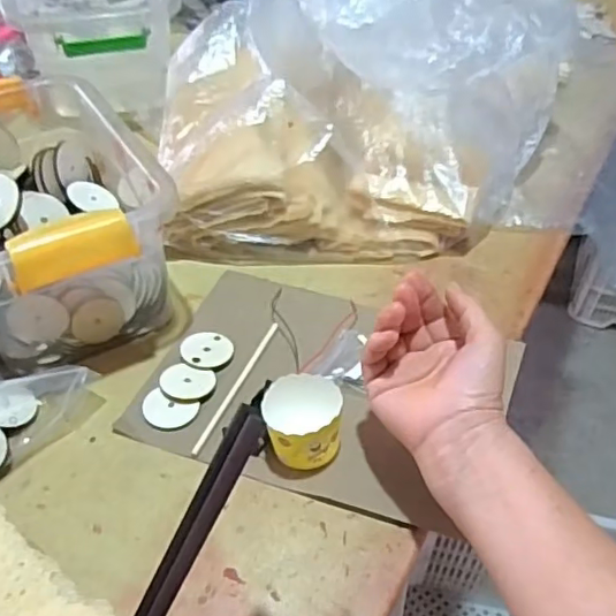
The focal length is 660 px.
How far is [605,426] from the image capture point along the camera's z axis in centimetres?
142.2

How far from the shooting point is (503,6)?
646mm

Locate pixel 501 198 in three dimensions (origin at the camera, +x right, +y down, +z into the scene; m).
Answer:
(0.199, -0.103, 0.706)

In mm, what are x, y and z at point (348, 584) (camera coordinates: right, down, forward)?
(27, 184, 409)

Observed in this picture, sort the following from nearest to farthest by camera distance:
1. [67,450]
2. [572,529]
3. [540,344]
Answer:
1. [572,529]
2. [67,450]
3. [540,344]

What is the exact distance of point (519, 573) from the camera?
0.325 meters

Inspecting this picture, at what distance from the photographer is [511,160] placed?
713 millimetres

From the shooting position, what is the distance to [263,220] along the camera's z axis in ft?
2.075

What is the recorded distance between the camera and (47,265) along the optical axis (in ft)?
1.528

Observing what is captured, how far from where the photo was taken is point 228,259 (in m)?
0.657

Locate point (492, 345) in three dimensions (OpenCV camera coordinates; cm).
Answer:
(11.8, 2.8, 42.0)

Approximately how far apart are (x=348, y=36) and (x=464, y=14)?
10.1cm

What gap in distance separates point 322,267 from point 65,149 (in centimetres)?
24.9

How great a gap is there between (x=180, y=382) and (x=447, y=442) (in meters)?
0.238

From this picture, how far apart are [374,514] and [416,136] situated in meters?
0.385

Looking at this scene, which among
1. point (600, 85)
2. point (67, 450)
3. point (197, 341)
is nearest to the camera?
point (67, 450)

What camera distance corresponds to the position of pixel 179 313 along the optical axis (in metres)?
0.602

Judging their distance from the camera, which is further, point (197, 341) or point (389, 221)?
point (389, 221)

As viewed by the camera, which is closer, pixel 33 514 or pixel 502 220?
pixel 33 514

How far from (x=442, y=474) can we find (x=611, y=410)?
1227mm

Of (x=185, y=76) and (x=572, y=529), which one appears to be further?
(x=185, y=76)

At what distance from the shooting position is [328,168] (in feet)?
2.245

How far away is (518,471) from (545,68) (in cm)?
49.0
